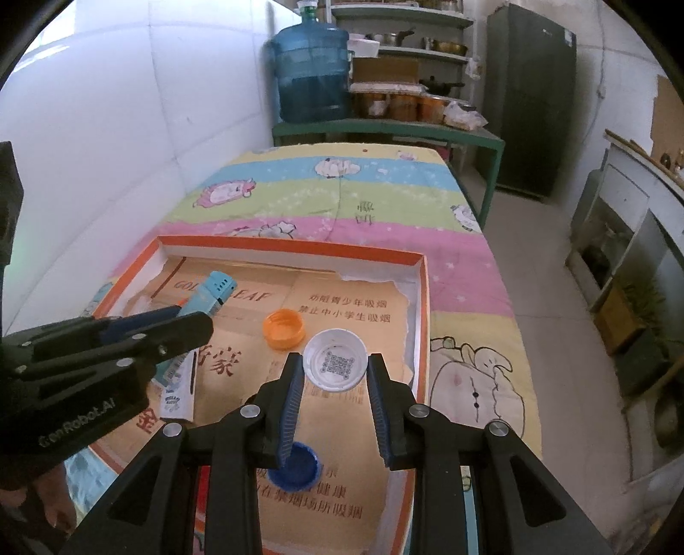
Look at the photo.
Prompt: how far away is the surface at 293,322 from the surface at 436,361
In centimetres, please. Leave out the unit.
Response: 10.9

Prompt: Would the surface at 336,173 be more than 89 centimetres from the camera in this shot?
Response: No

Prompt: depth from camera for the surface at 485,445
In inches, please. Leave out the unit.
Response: 2.4

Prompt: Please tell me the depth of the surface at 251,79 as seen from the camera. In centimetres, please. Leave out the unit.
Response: 56.8

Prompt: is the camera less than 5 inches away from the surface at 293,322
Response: No

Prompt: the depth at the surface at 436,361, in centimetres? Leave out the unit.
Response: 17.9

